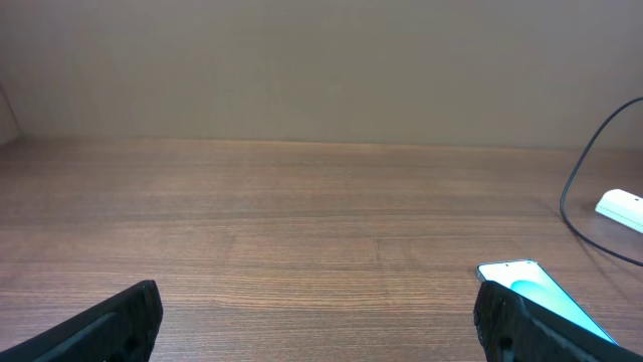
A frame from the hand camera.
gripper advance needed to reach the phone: 186 mm.
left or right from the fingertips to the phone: Right.
